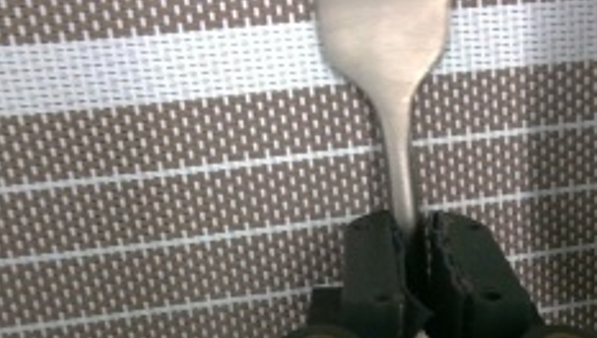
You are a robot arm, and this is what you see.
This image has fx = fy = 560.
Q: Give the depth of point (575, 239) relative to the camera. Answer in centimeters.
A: Roughly 10.6 centimeters.
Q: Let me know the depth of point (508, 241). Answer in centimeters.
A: Roughly 10.6 centimeters.
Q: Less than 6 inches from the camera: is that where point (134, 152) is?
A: Yes.
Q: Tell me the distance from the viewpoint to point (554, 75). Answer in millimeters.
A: Roughly 102 millimeters.
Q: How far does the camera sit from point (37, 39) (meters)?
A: Roughly 0.098 meters.
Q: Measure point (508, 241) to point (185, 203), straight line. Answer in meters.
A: Roughly 0.062 meters.
